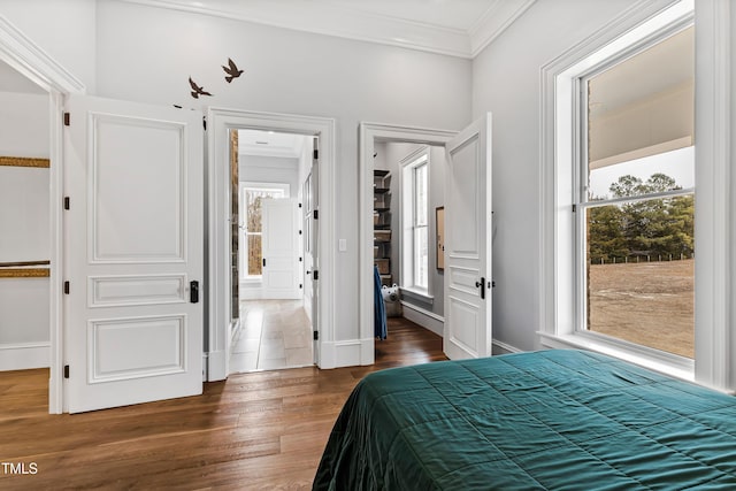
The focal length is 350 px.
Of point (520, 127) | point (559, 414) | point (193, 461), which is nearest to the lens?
point (559, 414)

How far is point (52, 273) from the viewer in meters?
2.34

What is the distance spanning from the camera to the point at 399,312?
538 cm

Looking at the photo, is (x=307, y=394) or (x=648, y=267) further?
(x=307, y=394)

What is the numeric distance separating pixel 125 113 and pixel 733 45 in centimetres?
354

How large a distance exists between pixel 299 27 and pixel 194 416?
3.23 meters

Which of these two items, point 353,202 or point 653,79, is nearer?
point 653,79

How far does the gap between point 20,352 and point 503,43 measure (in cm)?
523

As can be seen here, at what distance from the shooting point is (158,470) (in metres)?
1.78

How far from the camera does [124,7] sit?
9.02 ft

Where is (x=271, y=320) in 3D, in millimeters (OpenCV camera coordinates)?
(-1464, 1140, 5328)

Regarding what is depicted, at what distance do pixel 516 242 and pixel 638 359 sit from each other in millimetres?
1201

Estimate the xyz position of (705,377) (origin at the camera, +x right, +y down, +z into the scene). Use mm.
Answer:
(1641, 643, 1699)

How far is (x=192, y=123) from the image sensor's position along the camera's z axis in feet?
8.86

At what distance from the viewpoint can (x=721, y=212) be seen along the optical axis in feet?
5.34

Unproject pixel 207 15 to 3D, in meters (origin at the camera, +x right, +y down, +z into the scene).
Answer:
(-1.34, -1.92, 2.92)

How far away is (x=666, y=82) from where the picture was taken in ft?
6.59

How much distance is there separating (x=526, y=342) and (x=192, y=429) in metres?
2.53

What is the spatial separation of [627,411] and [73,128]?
3358 millimetres

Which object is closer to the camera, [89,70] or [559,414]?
[559,414]

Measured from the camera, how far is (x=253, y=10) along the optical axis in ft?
9.78

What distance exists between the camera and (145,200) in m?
2.58

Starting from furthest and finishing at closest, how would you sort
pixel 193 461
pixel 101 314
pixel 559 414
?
pixel 101 314
pixel 193 461
pixel 559 414
